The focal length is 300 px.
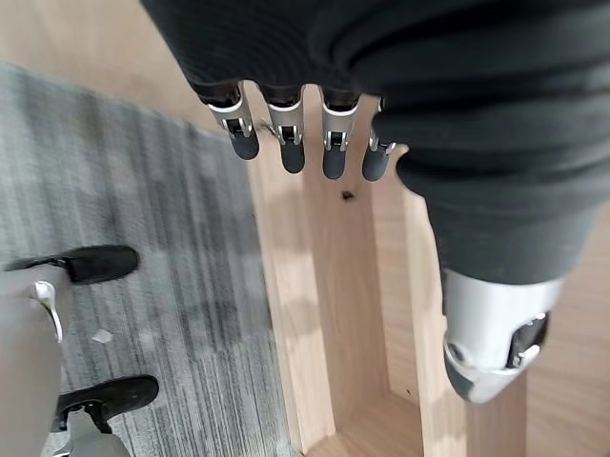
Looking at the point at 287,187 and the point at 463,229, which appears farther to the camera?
the point at 287,187

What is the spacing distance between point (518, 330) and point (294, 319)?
0.68 metres

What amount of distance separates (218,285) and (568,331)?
0.71 meters

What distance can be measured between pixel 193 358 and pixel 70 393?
0.21 m

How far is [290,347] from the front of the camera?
2.372 ft

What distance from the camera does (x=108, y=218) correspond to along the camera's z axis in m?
0.56

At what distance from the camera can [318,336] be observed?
0.77 m

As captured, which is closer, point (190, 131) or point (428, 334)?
point (428, 334)

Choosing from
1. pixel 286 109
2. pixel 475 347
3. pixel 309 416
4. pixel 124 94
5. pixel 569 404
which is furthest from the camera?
pixel 309 416

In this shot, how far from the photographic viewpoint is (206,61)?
0.08m

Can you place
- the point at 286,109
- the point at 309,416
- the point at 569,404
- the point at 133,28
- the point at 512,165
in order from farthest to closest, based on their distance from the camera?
1. the point at 309,416
2. the point at 569,404
3. the point at 133,28
4. the point at 286,109
5. the point at 512,165

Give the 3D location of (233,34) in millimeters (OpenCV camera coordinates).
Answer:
(-18, -47, 67)

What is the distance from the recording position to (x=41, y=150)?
0.50 metres

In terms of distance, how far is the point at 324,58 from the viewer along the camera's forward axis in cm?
6.6

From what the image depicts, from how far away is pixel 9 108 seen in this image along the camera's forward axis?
471 mm

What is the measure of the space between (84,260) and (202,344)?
0.936 feet

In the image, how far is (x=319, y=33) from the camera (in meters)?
0.06

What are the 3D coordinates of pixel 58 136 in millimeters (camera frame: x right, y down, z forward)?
(-430, -185, 509)

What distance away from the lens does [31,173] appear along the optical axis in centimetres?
49.2

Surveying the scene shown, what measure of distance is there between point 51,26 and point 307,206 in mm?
508

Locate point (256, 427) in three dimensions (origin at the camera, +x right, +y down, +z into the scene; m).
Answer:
(-0.139, 0.458, 0.755)

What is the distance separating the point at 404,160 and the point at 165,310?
25.59 inches

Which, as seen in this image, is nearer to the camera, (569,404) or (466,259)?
(466,259)
